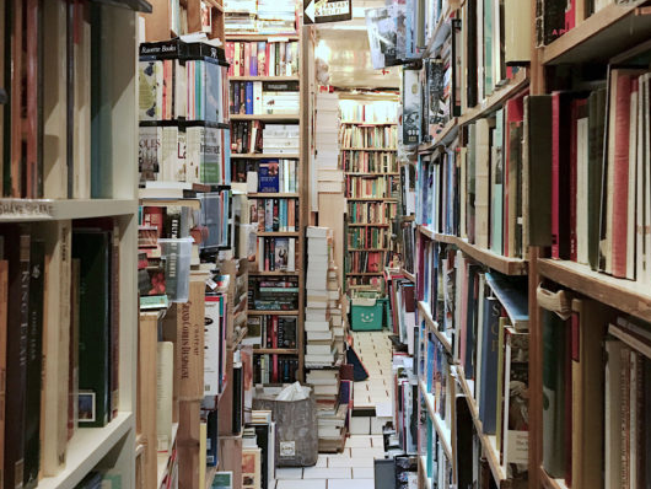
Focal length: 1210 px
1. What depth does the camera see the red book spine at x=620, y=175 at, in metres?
Roughly 1.403 metres
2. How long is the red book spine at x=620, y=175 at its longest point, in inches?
Roughly 9.3 inches
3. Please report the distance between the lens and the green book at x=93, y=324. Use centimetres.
Roughly 155.5 centimetres
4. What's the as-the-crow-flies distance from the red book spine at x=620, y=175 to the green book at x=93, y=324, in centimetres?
Roughly 68.7 centimetres
